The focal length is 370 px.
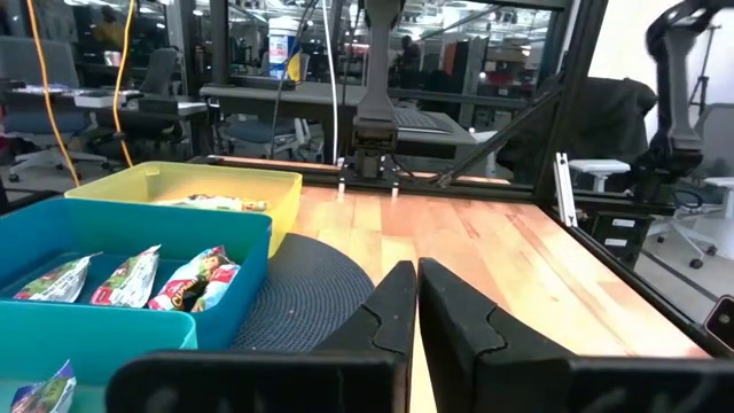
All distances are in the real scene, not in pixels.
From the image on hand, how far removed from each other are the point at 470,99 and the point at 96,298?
3.820 meters

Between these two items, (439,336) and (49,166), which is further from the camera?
(49,166)

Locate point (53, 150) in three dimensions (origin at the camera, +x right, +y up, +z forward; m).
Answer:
(-2.984, 0.561, 3.455)

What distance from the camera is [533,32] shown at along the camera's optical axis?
138.36 inches

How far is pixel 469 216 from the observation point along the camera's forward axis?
674 millimetres

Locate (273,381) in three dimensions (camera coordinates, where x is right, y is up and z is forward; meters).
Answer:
(-0.009, -0.016, 0.035)

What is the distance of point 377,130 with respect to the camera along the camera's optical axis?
0.705 m

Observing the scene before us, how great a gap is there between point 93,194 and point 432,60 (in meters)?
3.636

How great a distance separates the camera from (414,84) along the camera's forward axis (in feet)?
12.226

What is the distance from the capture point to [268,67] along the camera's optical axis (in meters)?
1.342

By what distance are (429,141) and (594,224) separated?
18.62 inches

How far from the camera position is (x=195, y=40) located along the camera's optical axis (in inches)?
88.18

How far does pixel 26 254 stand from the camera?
389mm

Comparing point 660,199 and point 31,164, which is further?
point 31,164

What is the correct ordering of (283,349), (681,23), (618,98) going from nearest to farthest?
(283,349)
(681,23)
(618,98)

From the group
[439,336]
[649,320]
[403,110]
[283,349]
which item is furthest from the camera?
[403,110]

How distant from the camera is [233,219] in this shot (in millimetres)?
426

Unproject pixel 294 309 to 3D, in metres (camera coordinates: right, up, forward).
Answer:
(-0.077, -0.100, 0.376)

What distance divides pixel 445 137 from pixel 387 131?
0.424m

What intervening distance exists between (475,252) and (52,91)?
8.063 ft

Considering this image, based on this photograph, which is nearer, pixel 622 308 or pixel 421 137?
pixel 622 308

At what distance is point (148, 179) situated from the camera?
0.596m

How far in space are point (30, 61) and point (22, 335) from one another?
3792 mm
